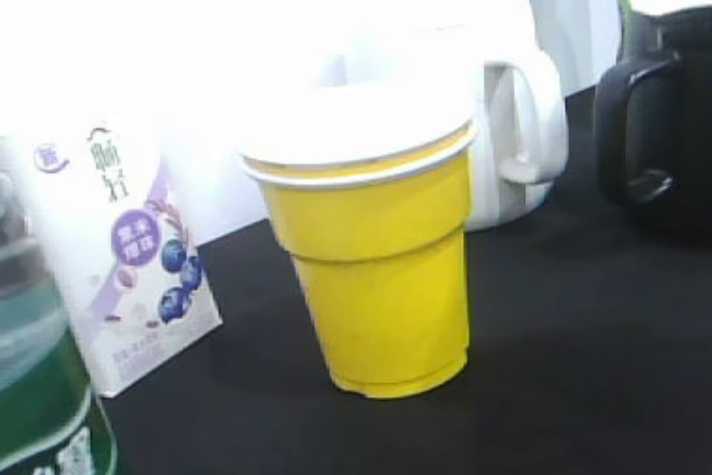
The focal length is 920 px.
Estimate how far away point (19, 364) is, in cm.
17.0
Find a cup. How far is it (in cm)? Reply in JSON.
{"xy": [358, 164], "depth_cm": 24.9}
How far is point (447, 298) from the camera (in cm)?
28.7
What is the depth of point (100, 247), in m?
0.299
